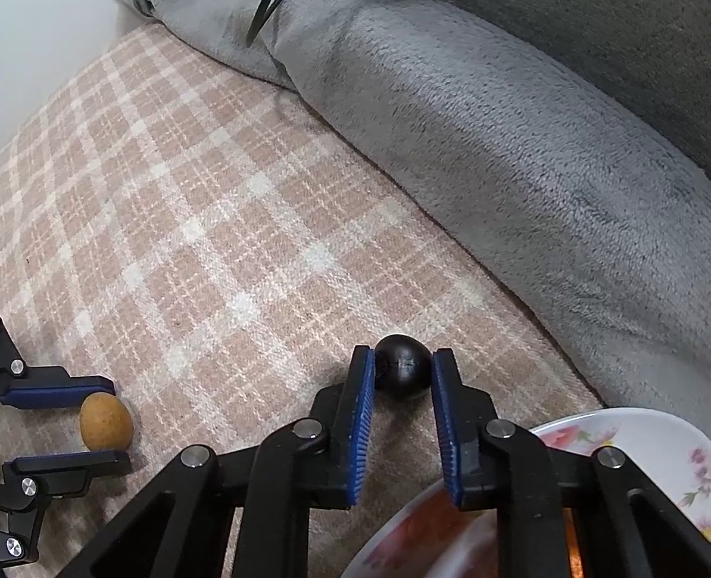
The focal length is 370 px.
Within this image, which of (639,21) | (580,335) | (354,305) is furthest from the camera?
(354,305)

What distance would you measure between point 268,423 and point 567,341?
12.0 centimetres

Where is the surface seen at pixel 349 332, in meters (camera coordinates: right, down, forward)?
(-0.003, 0.017, 0.143)

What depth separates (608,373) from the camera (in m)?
0.11

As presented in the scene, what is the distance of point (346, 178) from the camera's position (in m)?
0.17

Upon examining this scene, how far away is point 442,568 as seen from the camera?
0.322 feet

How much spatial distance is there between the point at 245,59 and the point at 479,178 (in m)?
0.16

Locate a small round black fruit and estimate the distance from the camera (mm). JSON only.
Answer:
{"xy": [402, 367], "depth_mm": 121}

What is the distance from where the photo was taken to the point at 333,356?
140 mm

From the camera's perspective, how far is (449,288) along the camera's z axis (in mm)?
147

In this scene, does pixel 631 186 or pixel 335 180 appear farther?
pixel 335 180

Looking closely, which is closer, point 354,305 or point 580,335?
point 580,335

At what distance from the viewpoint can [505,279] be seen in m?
0.14

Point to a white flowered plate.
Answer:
(693, 462)

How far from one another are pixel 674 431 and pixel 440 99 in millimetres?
150

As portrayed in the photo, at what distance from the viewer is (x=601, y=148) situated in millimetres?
89

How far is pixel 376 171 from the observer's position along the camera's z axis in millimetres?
166

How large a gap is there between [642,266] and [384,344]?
91mm

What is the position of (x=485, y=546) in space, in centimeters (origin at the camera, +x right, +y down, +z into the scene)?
(4.3, 9.4, 10.2)
